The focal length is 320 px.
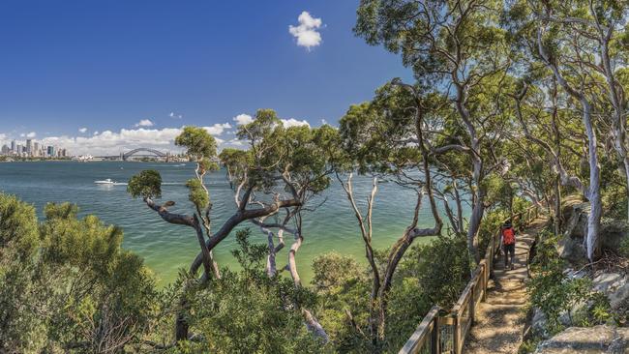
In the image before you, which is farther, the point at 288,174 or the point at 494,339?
the point at 288,174

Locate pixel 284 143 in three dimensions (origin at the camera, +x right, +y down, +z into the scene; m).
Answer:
(-1.40, -1.54, 14.77)

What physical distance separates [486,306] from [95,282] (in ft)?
40.3

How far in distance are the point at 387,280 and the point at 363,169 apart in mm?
4427

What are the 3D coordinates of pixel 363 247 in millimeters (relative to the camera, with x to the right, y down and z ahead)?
(4417, 6341, 29000)

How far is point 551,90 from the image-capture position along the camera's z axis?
38.1ft

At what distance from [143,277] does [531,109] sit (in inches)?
630

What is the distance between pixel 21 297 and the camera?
318 inches

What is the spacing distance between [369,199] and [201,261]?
7696 mm

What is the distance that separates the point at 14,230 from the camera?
13227mm

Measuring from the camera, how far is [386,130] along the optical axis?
1249 centimetres

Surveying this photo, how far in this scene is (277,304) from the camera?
268 inches

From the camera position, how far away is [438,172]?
1622cm

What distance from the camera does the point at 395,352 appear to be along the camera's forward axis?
23.5 feet

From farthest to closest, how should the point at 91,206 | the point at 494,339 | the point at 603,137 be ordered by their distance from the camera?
1. the point at 91,206
2. the point at 603,137
3. the point at 494,339

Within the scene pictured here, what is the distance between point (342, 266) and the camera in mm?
21484

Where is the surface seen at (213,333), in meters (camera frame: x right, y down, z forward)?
(-1.63, 2.52, 5.17)

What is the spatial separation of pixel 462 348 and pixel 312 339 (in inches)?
116

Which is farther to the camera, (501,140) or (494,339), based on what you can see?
(501,140)

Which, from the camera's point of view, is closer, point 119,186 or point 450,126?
point 450,126

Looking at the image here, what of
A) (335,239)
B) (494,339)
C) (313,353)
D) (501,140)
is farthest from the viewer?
(335,239)

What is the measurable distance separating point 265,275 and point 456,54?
319 inches

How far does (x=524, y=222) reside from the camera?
18000mm
